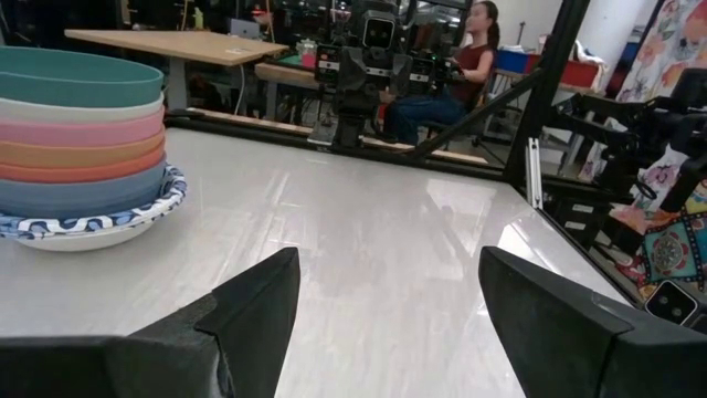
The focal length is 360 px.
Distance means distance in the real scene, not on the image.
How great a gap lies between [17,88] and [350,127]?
56.1 cm

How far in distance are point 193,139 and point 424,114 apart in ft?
6.82

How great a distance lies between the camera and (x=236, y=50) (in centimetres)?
231.5

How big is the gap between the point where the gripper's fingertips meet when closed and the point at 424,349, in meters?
0.23

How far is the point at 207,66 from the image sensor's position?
90.65 inches

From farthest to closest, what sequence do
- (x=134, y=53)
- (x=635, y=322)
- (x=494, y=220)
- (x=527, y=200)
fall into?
(x=134, y=53)
(x=527, y=200)
(x=494, y=220)
(x=635, y=322)

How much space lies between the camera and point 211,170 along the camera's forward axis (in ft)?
1.92

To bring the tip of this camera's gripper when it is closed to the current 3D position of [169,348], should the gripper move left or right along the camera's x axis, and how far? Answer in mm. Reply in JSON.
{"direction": "left", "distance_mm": 34}

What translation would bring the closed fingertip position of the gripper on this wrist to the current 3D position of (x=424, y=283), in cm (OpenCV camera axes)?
(6.5, 7.0, 28.4)

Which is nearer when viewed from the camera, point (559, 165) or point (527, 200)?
point (527, 200)

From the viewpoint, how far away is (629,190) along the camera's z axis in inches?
33.40

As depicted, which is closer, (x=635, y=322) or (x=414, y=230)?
(x=635, y=322)

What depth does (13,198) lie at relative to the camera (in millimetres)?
296

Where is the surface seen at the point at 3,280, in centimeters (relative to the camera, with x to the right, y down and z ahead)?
(-29.3, 6.5, 29.4)

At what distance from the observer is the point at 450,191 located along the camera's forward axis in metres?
0.69

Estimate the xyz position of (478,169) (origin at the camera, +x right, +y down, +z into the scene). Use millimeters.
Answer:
(276, -74, 809)

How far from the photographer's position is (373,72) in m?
0.56

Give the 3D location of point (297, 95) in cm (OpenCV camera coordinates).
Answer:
(-40.5, -73.0, 244.5)

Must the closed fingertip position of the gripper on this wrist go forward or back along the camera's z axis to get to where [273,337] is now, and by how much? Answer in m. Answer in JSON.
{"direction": "back", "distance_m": 0.027}

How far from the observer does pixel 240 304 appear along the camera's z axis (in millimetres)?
69

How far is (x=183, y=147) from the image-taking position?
26.16 inches

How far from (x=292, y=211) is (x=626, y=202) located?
2.693ft

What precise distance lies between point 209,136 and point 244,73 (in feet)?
6.14

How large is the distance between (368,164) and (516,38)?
4852 mm

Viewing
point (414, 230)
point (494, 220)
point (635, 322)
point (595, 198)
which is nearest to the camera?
point (635, 322)

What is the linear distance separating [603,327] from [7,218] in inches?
15.97

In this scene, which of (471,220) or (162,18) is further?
(162,18)
